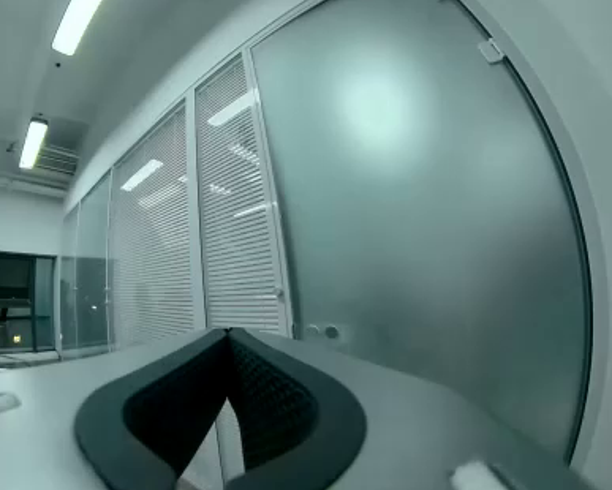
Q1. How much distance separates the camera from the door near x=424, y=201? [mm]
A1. 628 mm.

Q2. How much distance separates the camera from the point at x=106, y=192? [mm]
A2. 1639 mm.

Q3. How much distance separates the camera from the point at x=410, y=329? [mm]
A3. 631 mm.

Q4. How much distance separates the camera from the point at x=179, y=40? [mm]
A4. 1236 mm.

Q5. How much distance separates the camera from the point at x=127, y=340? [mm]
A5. 1295 mm.

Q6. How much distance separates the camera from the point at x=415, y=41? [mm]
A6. 611 mm.

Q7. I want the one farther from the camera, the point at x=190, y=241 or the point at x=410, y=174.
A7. The point at x=190, y=241.

